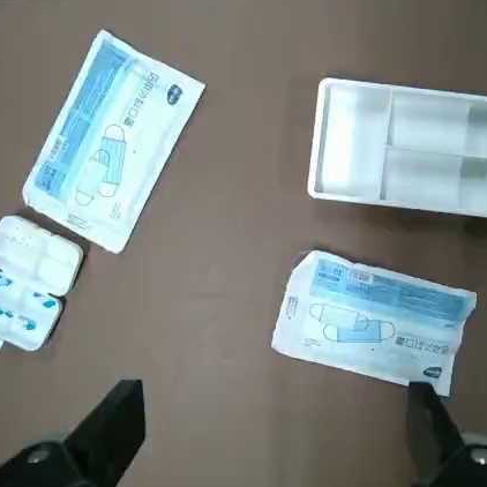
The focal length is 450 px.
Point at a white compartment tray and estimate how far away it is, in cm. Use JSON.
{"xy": [401, 147], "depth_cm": 56.3}
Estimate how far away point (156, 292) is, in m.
0.593
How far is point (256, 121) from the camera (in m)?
0.572
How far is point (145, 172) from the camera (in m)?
0.572
